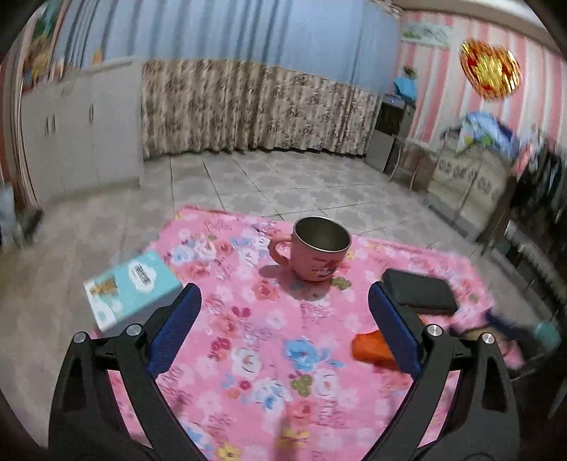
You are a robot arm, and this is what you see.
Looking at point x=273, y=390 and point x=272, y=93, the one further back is point x=272, y=93.
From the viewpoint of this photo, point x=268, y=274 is 0.29 metres away.
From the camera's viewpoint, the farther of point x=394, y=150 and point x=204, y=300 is point x=394, y=150.
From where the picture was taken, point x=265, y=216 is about 1.26 metres away.
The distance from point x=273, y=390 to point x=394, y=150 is 2.80 metres.
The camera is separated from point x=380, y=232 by 1.35 metres.
